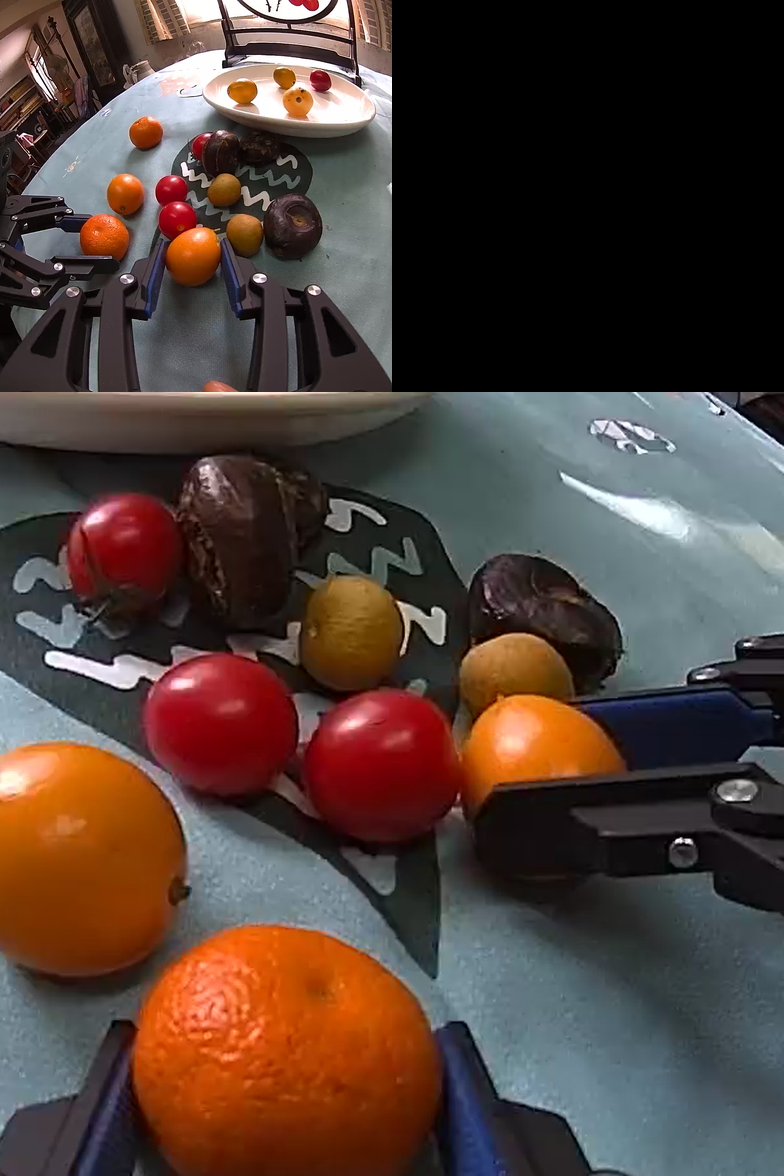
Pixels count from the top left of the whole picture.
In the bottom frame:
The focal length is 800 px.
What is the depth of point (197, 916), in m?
0.143
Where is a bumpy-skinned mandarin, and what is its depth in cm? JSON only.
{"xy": [286, 1068], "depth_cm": 9.5}
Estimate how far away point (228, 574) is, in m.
0.174
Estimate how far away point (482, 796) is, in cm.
15.4
